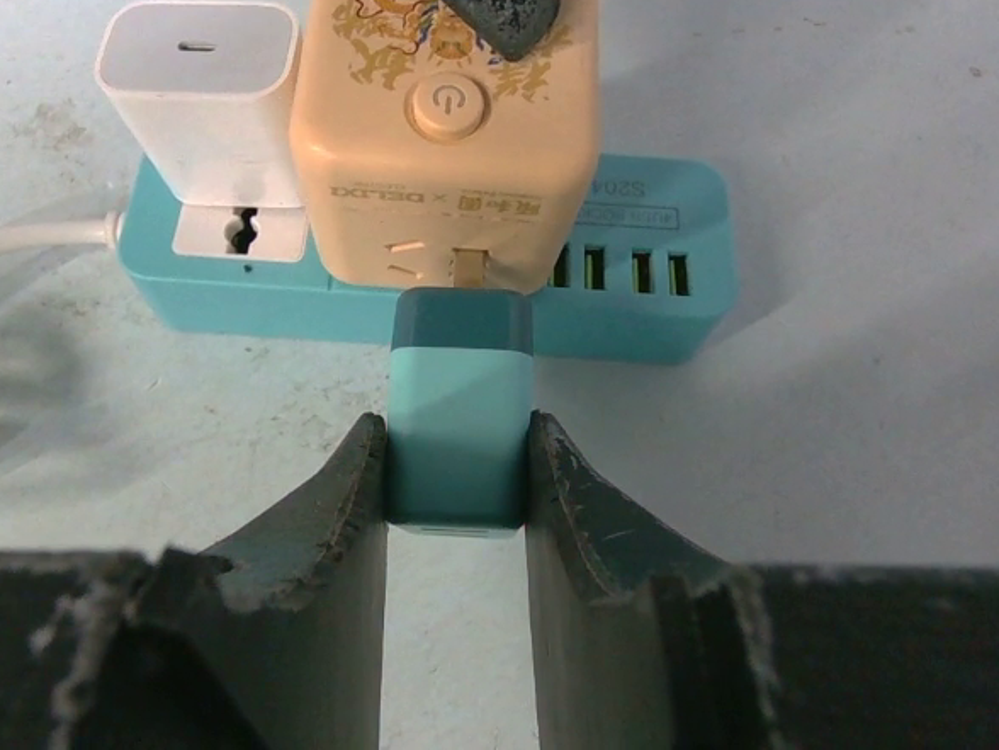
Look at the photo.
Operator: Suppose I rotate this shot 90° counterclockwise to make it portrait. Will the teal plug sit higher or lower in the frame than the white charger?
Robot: higher
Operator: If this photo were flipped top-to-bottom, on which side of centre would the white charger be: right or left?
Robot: left
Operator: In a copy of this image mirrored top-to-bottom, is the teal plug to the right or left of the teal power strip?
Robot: left
